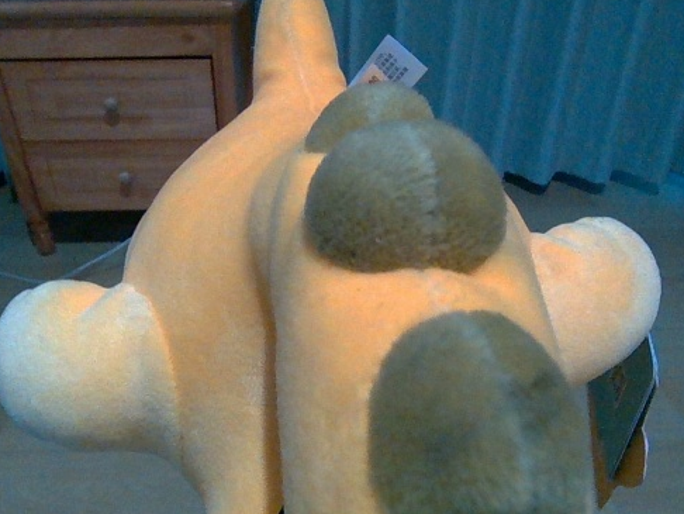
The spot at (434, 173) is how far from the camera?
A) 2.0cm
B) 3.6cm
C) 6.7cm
C
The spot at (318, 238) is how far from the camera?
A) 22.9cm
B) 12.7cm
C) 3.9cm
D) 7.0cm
D
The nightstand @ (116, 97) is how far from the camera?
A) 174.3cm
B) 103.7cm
B
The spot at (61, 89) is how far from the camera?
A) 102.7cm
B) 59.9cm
A
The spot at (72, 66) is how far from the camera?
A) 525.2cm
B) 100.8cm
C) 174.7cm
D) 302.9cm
B
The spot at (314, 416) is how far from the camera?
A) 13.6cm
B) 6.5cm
B
